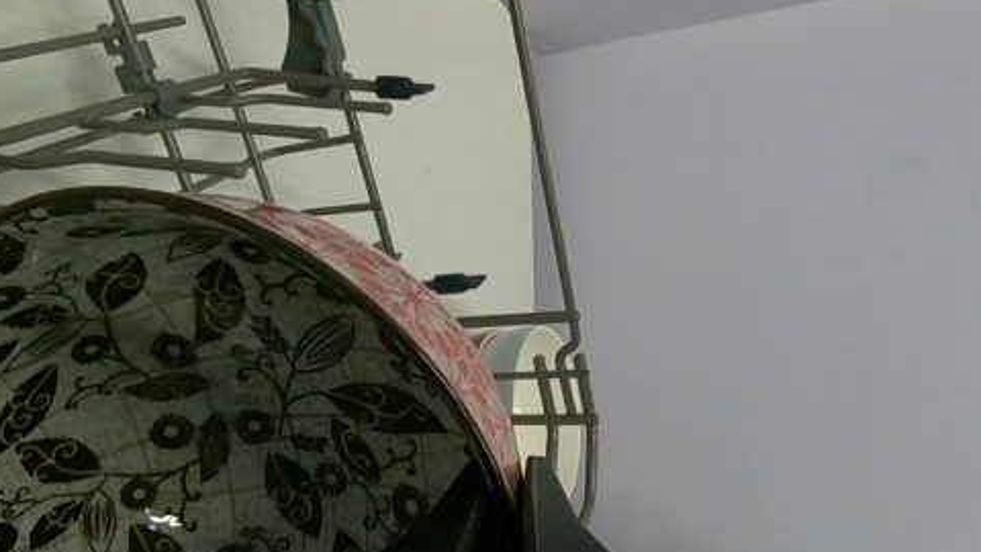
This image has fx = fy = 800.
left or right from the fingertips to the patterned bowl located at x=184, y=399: Left
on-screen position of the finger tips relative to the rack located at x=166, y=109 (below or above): Below
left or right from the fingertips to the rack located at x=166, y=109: Left
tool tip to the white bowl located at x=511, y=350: 32.1 centimeters
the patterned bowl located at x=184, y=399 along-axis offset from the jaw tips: 2.9 centimeters
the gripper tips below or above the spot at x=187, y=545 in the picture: Above
